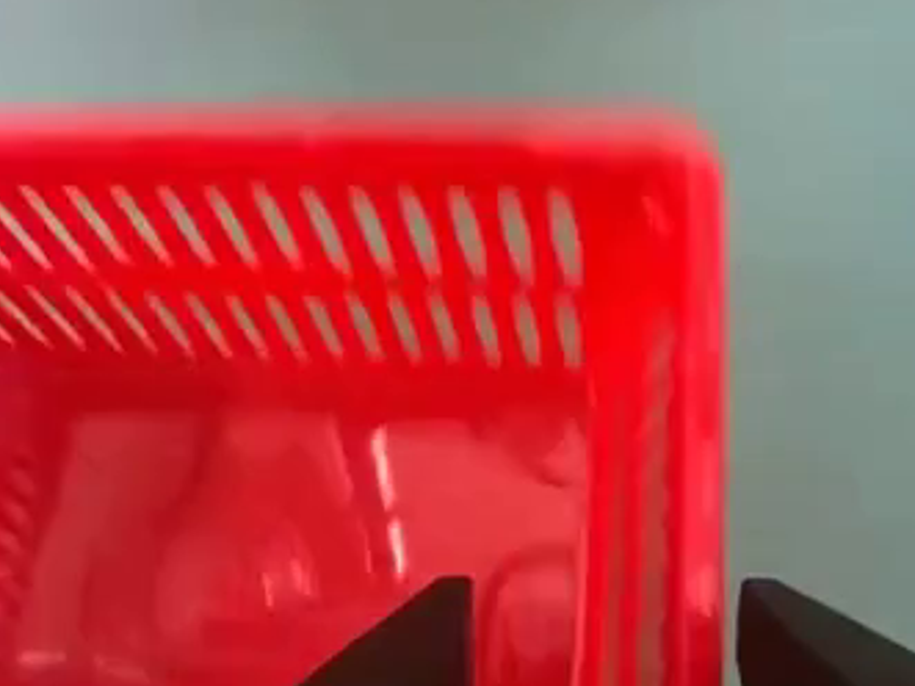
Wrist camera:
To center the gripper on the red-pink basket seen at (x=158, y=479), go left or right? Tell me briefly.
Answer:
Left, I think.
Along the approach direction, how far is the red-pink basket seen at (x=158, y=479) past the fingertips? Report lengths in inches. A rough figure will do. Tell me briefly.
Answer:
2 in from the fingertips.
